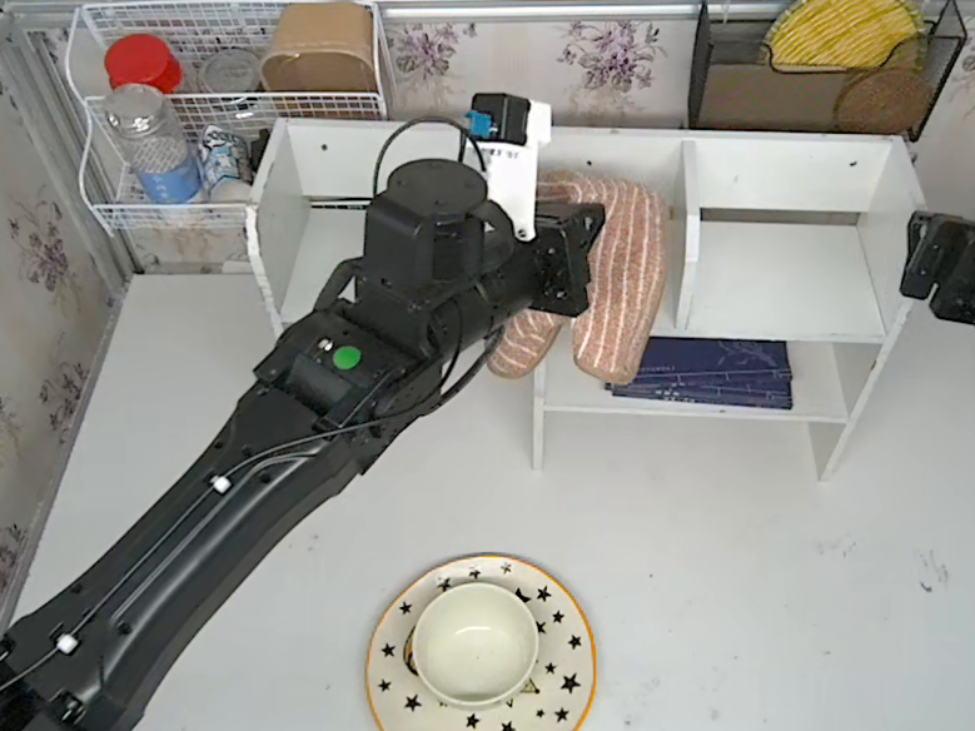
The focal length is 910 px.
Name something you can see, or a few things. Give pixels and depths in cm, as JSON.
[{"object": "cream ceramic bowl", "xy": [474, 642], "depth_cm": 87.2}, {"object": "yellow woven fan", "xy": [844, 24], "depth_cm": 96.0}, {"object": "brown cardboard box", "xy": [322, 46], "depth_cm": 88.5}, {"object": "clear plastic bottle", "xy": [160, 160], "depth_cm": 92.4}, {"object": "round woven coaster", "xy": [890, 97], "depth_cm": 98.7}, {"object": "black mesh basket", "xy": [734, 89], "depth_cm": 98.4}]
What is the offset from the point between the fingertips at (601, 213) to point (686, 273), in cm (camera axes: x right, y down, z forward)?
8.0, 3.7, 9.6
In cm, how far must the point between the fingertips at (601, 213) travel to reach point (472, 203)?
20.2
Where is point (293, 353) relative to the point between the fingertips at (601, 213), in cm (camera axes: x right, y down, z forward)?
-18.4, 10.4, -17.6
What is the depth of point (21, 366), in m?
1.02
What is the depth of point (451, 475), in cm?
101.5
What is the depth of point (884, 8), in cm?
94.2
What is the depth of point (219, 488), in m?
0.46
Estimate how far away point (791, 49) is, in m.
0.98
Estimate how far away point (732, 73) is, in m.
0.95
